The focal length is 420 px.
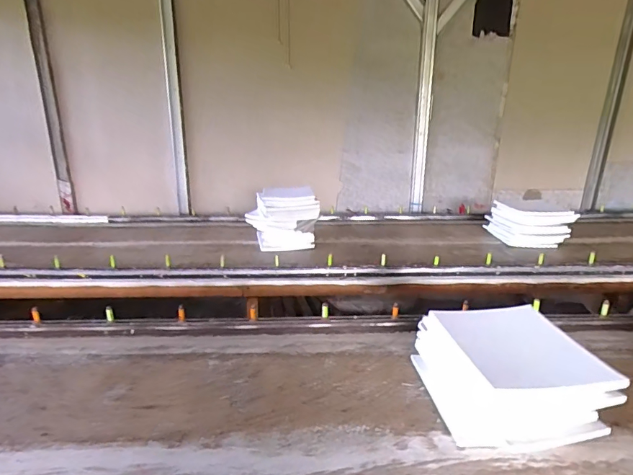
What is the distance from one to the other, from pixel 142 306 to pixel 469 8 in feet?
7.59

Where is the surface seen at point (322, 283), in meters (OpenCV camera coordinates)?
(0.022, 0.163, 1.471)

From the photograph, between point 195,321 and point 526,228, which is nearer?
point 195,321

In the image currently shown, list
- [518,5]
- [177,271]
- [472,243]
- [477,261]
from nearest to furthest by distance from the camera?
1. [177,271]
2. [477,261]
3. [472,243]
4. [518,5]

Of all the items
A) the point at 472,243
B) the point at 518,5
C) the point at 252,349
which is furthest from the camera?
the point at 518,5

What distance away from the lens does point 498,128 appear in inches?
101.83

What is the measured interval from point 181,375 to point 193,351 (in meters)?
0.11

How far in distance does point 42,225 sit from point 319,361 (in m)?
1.91

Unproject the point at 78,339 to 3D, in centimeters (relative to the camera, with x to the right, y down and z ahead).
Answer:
(-63.0, 26.9, 109.3)

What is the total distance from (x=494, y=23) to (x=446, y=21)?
0.917 feet

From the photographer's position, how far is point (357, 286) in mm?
1490

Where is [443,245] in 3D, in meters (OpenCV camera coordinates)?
(0.564, 0.037, 1.882)

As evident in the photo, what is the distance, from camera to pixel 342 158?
8.617 ft

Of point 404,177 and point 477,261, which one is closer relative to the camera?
point 477,261

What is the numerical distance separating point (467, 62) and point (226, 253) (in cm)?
183.5

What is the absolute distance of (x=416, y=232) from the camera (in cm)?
205.3

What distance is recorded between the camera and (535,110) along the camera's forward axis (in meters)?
2.56

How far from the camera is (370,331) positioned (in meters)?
1.09

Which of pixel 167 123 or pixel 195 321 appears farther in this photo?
pixel 167 123

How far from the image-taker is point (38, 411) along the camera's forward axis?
31.80 inches

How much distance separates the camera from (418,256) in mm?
1760

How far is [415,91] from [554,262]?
55.74 inches

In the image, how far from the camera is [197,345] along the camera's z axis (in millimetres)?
1053
